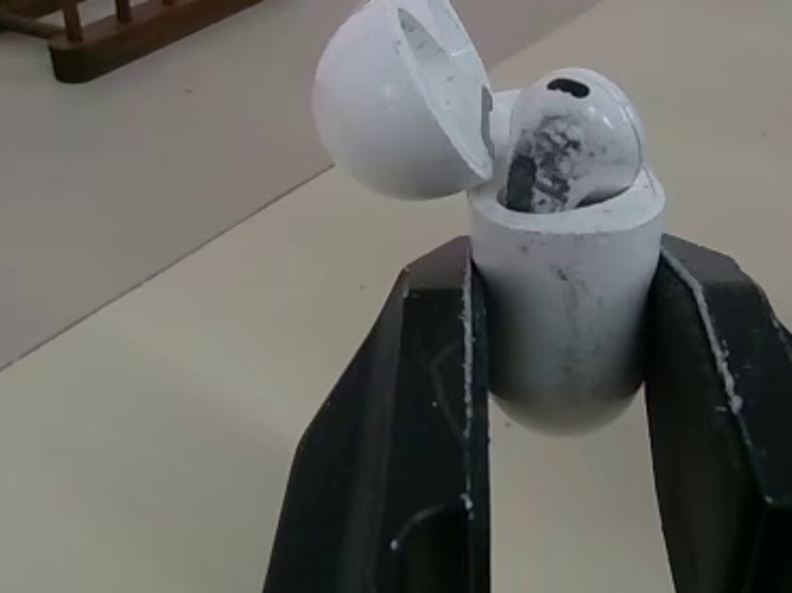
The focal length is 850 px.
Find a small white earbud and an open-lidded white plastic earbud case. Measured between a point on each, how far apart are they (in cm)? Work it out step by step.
Small white earbud: at (574, 157), depth ≈ 8.0 cm
Open-lidded white plastic earbud case: at (409, 114), depth ≈ 7.4 cm
Offset across the image ≈ 1.5 cm
Depth offset = 8.0 − 7.4 = 0.6 cm
Distance = √(offset across the image² + depth offset²) = √(1.5² + 0.6²) = 1.6 cm
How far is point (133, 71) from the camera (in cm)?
44.1
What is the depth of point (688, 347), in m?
0.076
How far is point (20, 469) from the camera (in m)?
0.222
